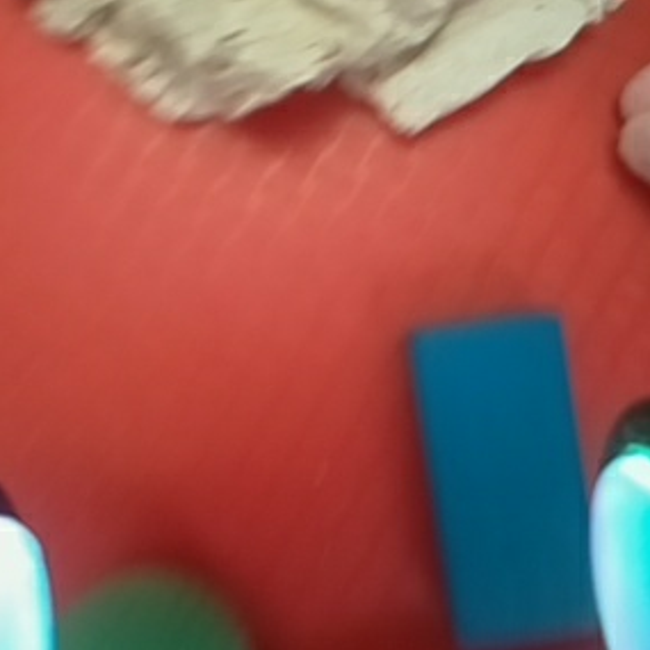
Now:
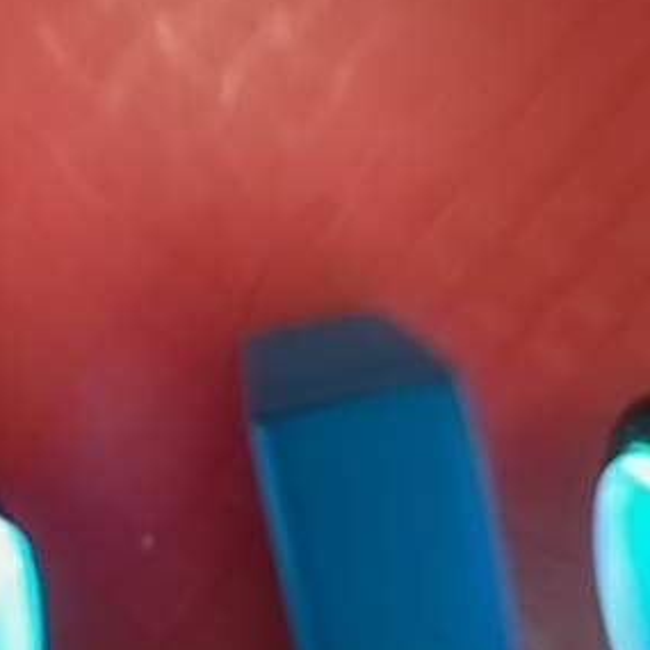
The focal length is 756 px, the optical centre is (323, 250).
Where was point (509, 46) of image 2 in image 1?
[456, 191]
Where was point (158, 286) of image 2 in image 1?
[303, 345]
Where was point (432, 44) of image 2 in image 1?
[415, 200]
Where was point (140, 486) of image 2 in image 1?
[311, 443]
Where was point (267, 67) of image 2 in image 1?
[336, 229]
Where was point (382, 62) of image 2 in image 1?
[391, 214]
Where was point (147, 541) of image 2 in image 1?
[319, 469]
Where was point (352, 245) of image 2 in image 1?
[393, 308]
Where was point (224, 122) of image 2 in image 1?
[320, 260]
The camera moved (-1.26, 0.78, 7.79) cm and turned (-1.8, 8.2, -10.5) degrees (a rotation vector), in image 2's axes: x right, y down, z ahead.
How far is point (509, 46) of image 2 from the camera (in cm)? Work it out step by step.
Match in image 1: (456, 191)
Lens distortion: small
With the camera's turn undone = (456, 191) rotated by (1.8, -8.2, 10.5) degrees = (358, 183)
Disparity in x = 358 - 509 = -151 px
Pixels from centre = 358 - 323 = 35 px
Depth = (focal length · move right - pixels from centre · move ahead) / disparity = (756 · (-1.26) - 35 · 7.79) / (-151) = (-952.56 - 272.65) / (-151) = -1225.21 / (-151) = 8.1 cm
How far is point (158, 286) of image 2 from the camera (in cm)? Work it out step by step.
Match in image 1: (303, 345)
Lens distortion: small
With the camera's turn undone = (303, 345) rotated by (1.8, -8.2, 10.5) degrees = (179, 307)
Disparity in x = 179 - 158 = 21 px
Pixels from centre = 179 - 323 = -144 px
Depth = (focal length · move right - pixels from centre · move ahead) / disparity = (756 · (-1.26) - (-144) · 7.79) / 21 = (-952.56 - (-1121.76)) / 21 = 169.2 / 21 = 8.1 cm
